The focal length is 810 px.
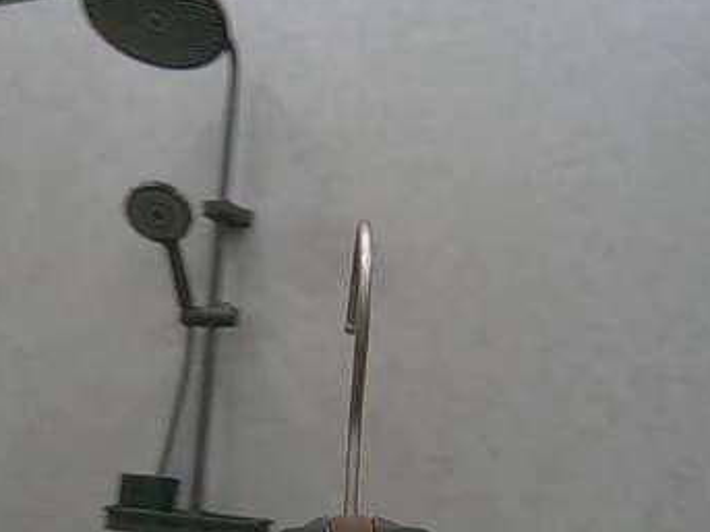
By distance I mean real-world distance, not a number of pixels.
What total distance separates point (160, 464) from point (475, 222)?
0.699 meters

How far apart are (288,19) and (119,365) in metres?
0.727

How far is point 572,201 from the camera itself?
1.331 meters

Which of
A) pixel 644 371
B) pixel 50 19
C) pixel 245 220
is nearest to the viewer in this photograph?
pixel 644 371

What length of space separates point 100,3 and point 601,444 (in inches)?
38.98

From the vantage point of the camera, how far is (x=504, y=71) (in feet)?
4.654

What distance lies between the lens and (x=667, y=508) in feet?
3.878

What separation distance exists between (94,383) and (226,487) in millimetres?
347

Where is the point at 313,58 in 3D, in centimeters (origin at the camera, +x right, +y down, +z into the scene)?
(-7.8, -37.7, 153.7)

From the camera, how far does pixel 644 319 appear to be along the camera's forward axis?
4.116ft

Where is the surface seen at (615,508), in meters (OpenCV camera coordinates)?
(0.391, 0.363, 1.202)

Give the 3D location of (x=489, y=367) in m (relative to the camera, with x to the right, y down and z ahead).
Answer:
(0.215, 0.165, 1.309)

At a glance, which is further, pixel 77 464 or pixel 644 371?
pixel 77 464

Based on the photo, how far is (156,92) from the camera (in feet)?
5.347

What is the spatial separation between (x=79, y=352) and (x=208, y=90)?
1.863 ft

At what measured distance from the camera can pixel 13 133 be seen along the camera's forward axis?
1.720m

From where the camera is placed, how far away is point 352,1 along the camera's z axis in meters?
1.539

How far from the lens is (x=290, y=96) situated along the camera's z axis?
1.537m

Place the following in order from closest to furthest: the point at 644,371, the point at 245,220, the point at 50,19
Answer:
the point at 644,371 → the point at 245,220 → the point at 50,19

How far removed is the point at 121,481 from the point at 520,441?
668 millimetres

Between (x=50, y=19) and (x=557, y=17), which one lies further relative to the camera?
(x=50, y=19)

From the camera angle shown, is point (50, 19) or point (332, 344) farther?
point (50, 19)

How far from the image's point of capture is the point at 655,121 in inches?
52.04
